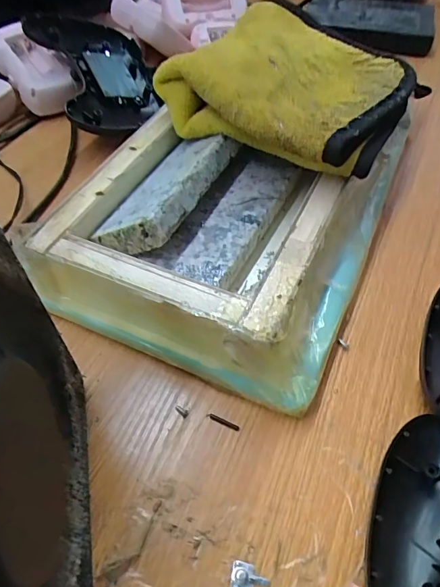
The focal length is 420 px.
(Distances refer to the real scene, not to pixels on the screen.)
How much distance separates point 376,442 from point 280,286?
8.3 cm

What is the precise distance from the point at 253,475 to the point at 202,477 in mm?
22

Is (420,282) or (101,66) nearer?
(420,282)

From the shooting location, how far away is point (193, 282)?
0.19m

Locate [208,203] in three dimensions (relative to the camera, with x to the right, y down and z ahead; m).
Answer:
(-0.007, -0.053, 0.252)

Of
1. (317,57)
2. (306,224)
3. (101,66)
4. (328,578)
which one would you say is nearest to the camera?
(328,578)

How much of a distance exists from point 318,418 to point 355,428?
1.7cm

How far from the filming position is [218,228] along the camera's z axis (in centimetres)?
23.8

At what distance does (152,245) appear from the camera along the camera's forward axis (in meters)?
0.21

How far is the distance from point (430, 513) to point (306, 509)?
49 millimetres

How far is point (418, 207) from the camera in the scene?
290 mm

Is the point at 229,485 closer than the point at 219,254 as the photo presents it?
Yes

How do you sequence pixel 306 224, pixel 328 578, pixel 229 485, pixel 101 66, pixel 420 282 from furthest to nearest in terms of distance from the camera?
pixel 101 66 > pixel 420 282 > pixel 306 224 > pixel 229 485 > pixel 328 578

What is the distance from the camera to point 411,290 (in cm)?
24.5

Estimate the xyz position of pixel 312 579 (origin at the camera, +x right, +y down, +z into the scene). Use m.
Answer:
(0.035, 0.109, 0.153)

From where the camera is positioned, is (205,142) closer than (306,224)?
No

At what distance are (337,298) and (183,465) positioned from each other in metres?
0.12

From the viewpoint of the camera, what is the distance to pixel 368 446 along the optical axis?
0.611 ft

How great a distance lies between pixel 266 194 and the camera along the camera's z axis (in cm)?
25.7

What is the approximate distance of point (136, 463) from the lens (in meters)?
0.18

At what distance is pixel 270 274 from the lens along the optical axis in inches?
7.69

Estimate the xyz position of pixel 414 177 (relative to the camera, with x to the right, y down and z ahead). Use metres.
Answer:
(0.140, -0.084, 0.313)
